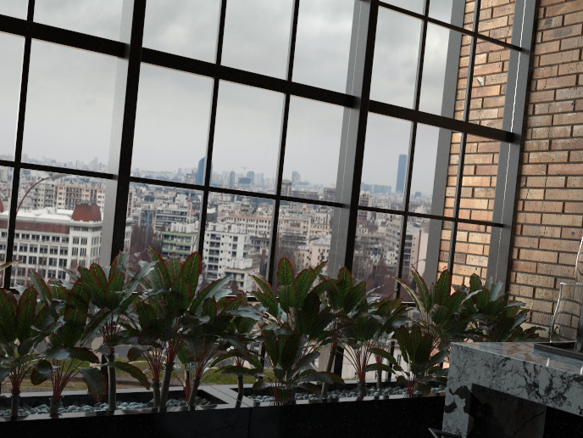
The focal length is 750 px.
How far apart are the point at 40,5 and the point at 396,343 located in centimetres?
225

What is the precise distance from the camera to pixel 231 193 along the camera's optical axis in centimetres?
356

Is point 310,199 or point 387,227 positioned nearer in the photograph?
point 310,199

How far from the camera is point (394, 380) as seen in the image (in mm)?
3841

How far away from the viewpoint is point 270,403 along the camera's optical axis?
122 inches

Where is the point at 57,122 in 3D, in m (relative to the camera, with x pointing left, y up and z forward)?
(0.96, 0.39, 3.13)

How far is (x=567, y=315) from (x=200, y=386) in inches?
66.9

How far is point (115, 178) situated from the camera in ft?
10.5

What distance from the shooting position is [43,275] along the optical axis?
312cm

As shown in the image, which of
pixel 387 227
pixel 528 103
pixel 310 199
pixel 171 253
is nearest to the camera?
pixel 171 253

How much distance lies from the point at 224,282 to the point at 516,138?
2352mm

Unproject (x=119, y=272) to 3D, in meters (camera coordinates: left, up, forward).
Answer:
(0.61, -0.19, 2.70)

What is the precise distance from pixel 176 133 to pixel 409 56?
4.75 ft

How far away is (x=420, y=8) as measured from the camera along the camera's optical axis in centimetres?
415

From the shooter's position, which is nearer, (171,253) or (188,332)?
(188,332)

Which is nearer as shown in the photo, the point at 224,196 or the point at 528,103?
the point at 224,196

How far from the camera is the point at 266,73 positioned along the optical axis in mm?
3647

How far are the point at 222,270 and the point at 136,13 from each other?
1.20 m

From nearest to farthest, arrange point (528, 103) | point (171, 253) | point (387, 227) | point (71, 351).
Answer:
point (71, 351) < point (171, 253) < point (387, 227) < point (528, 103)

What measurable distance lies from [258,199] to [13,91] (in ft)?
3.91

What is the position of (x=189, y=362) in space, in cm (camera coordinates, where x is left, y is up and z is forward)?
(43, -60, 317)

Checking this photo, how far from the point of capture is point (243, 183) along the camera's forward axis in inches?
142

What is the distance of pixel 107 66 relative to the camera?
323cm
